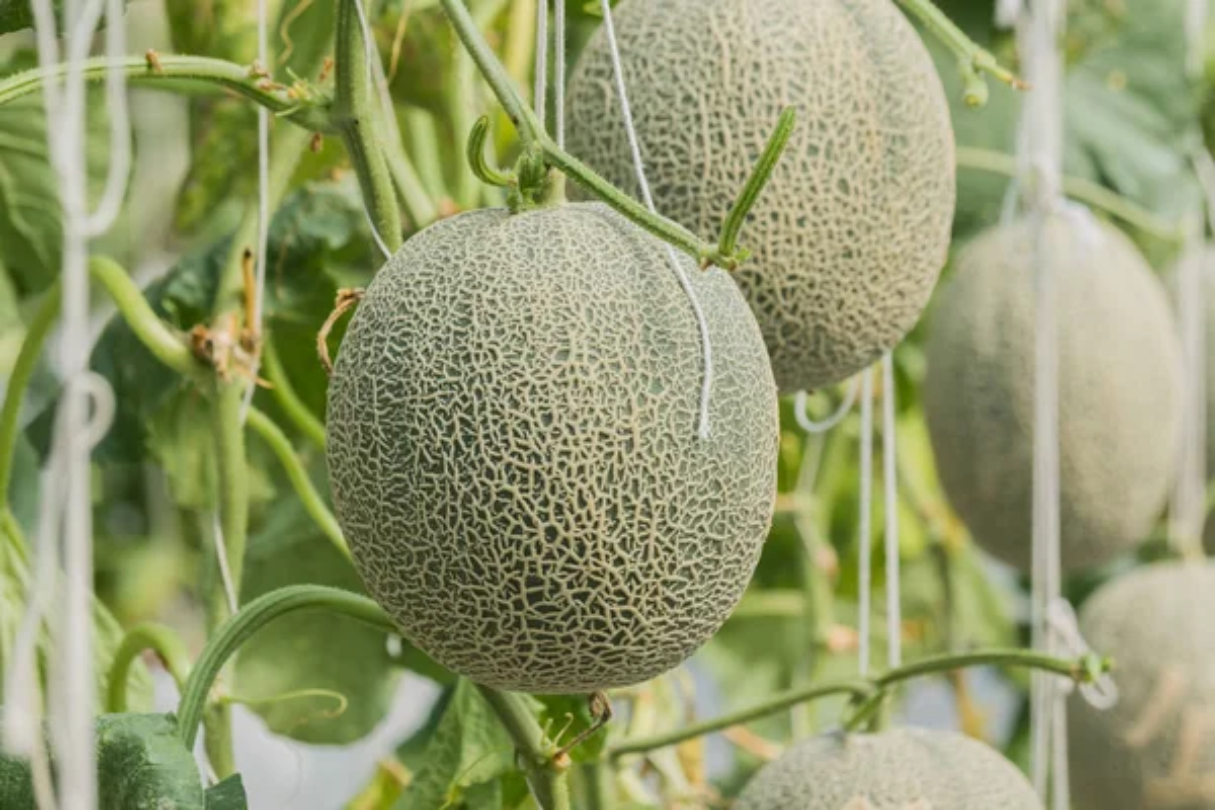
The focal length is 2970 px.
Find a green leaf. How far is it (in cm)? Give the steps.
Location: (310, 642)
Edge pixels: (276, 505), (337, 744)
Size in the image = sqrt((337 - 276)^2 + (744 - 505)^2) = 247 px
Real size: about 10.5 cm
Depth = focal length * real size / size in the image = 2970 * 10.5 / 247 = 126.3 cm
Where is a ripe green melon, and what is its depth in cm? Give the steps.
Location: (551, 448)
Edge pixels: (487, 213), (616, 683)
Size in the image = sqrt((616 - 487)^2 + (683 - 213)^2) = 487 px
Real size: about 14.2 cm
Depth = focal length * real size / size in the image = 2970 * 14.2 / 487 = 86.6 cm
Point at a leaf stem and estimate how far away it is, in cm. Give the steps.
Location: (744, 715)
Edge pixels: (608, 754), (873, 685)
Size in the image = sqrt((873 - 608)^2 + (754 - 685)^2) = 274 px
Real size: about 9.6 cm
Depth = focal length * real size / size in the image = 2970 * 9.6 / 274 = 104.1 cm
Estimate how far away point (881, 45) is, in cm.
102.4
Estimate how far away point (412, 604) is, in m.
0.88
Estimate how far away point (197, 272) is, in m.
1.17
